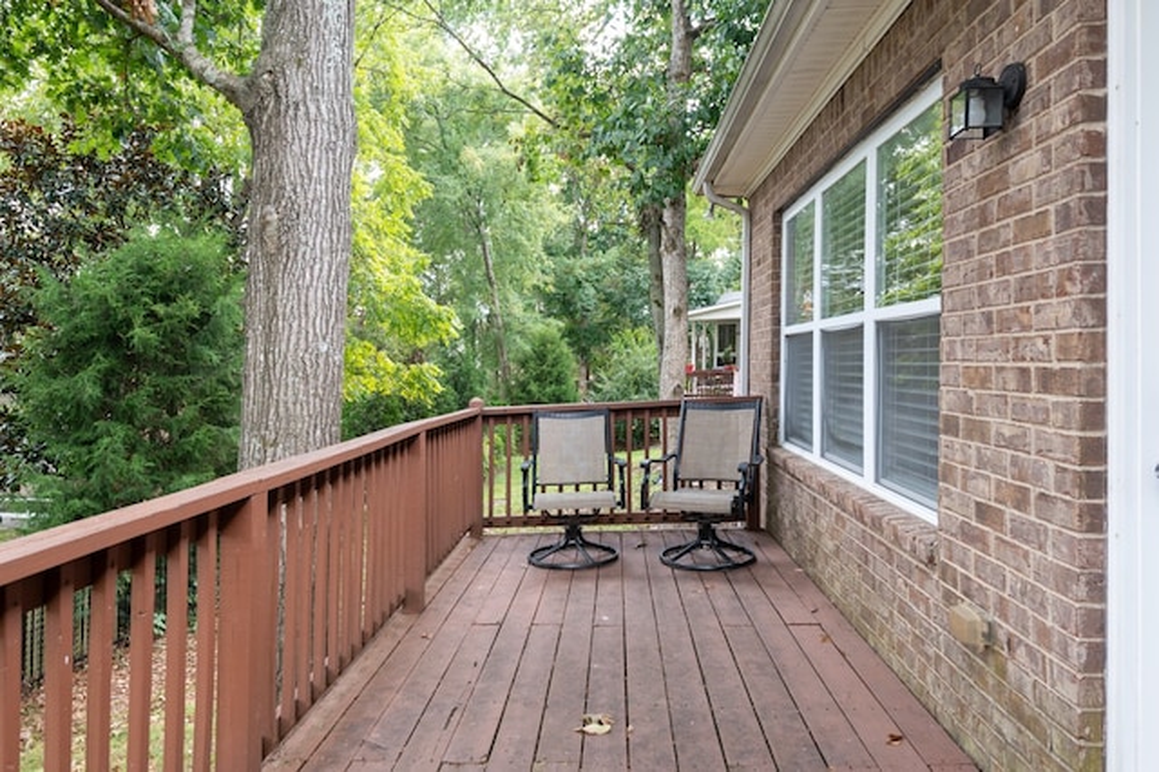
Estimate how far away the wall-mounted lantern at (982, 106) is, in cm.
200.2
